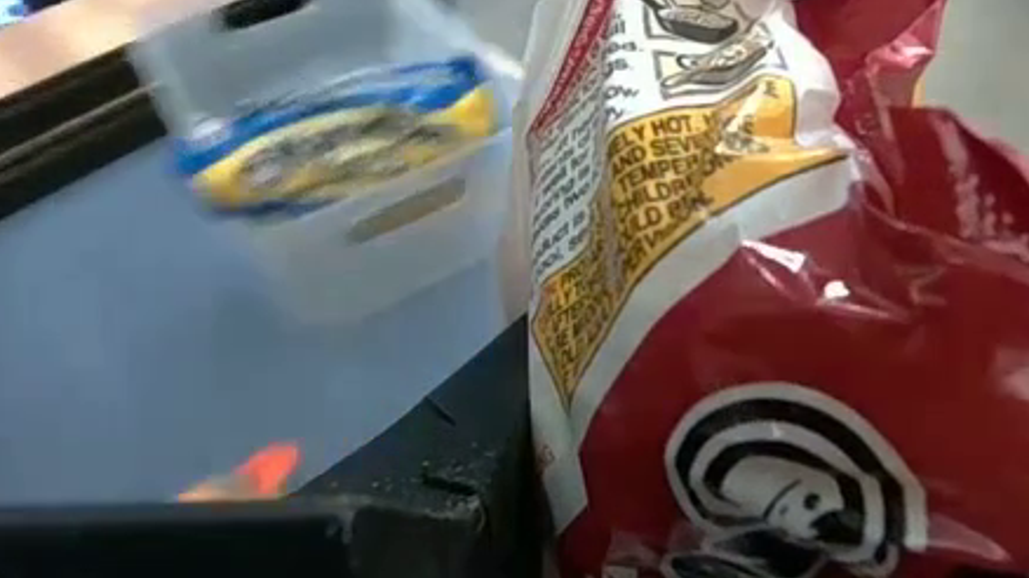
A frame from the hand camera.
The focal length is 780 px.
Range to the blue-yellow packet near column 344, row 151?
I'd estimate 29.3 cm.
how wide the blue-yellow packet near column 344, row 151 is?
The blue-yellow packet near column 344, row 151: about 4.3 cm.
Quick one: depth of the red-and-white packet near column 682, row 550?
That's 6.9 cm.
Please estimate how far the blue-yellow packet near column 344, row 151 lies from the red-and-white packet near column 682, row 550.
Close to 25.6 cm.
